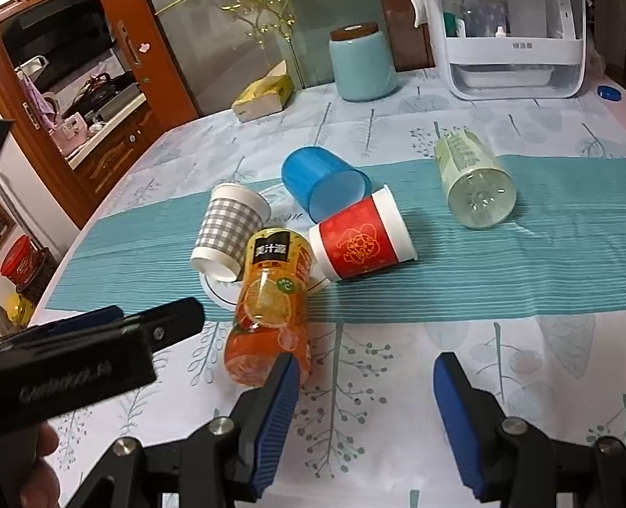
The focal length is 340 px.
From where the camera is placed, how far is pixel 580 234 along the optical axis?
0.824 ft

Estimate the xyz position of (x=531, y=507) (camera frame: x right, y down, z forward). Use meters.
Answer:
(0.041, 0.050, 0.043)

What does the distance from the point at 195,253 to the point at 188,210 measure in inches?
7.68

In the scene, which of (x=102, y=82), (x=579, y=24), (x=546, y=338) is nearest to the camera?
(x=546, y=338)

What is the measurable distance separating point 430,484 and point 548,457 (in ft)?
0.510

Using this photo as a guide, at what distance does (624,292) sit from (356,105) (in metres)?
0.510

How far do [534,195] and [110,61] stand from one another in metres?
2.645

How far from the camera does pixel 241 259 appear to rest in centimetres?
34.2

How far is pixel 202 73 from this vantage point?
0.756 m

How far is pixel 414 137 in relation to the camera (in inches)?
17.33

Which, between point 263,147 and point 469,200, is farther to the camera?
point 263,147

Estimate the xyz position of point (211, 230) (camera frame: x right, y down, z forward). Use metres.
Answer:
(-0.102, -0.024, 0.331)

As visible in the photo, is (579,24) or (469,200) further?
(579,24)

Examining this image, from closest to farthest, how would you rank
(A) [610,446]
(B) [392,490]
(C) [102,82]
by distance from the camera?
(A) [610,446] < (B) [392,490] < (C) [102,82]

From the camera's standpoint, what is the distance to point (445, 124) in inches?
17.40

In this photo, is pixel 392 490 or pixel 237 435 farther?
pixel 392 490

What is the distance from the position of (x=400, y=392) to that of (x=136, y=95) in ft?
6.711

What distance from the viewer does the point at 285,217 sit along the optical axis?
1.300ft

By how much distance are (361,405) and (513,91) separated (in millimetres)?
525

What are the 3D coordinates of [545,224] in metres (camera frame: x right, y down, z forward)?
(0.222, -0.032, 0.274)

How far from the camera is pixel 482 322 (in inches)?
9.29

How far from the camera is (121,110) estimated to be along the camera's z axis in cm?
151.1

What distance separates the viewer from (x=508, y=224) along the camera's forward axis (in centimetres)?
28.8
